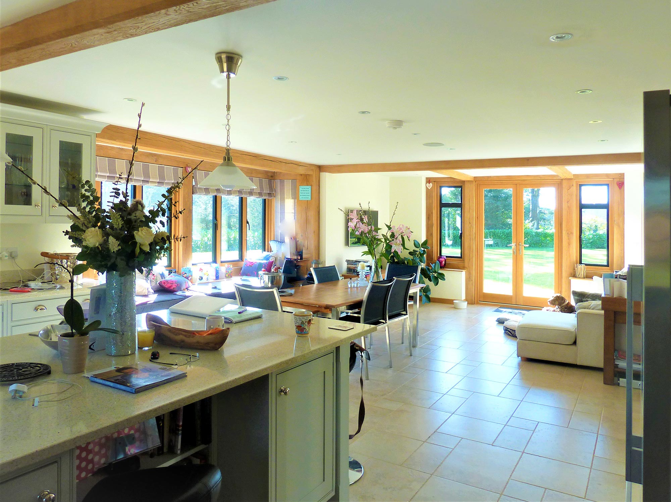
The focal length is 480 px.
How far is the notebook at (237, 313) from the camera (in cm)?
264.5
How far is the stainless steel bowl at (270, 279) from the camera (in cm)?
369.5
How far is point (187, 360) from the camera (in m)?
1.862
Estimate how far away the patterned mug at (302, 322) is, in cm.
220.1
